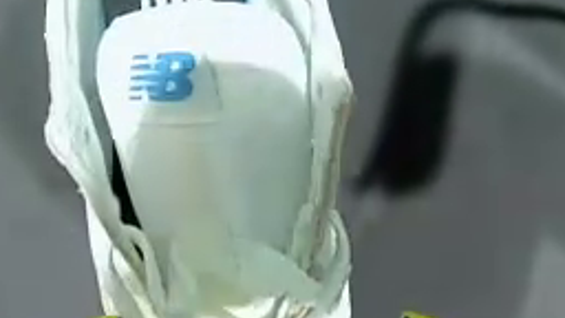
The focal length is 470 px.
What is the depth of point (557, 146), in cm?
23.8
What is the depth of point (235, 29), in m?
0.117
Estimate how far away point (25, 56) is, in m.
0.212
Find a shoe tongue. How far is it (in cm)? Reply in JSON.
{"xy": [201, 80], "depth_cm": 11.4}
